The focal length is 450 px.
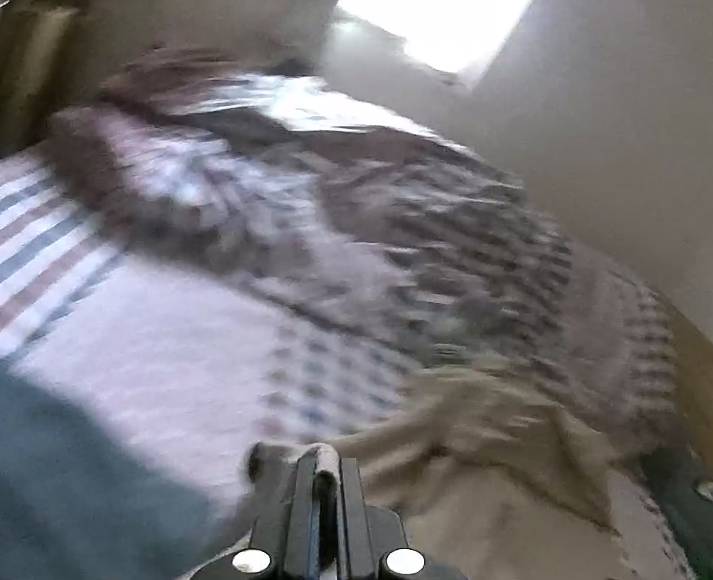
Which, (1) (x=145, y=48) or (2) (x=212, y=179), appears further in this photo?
(1) (x=145, y=48)

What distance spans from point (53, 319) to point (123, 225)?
250 millimetres

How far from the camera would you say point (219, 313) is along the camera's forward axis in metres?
0.573

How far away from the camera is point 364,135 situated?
91.9cm

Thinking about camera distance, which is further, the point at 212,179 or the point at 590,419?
the point at 590,419

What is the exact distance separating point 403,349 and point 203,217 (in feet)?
1.286

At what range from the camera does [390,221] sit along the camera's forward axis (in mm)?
891

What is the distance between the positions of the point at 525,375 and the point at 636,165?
3.793 feet

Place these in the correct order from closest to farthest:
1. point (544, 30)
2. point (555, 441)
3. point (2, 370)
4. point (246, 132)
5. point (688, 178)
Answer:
point (2, 370)
point (555, 441)
point (246, 132)
point (544, 30)
point (688, 178)

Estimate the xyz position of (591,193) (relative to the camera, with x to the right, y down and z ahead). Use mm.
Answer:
(843, -369, 1457)

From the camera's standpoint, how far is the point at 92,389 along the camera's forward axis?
1.146ft

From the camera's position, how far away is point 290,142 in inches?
34.16

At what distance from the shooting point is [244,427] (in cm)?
42.6

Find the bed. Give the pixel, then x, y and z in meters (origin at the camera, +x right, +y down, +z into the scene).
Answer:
(184, 347), at (-0.193, 0.061, 0.483)

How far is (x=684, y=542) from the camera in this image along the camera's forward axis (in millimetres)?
757

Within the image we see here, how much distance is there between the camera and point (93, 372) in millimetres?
367

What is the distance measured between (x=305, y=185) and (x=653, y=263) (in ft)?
5.031

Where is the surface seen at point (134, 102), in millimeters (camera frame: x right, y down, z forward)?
(-466, -425, 843)
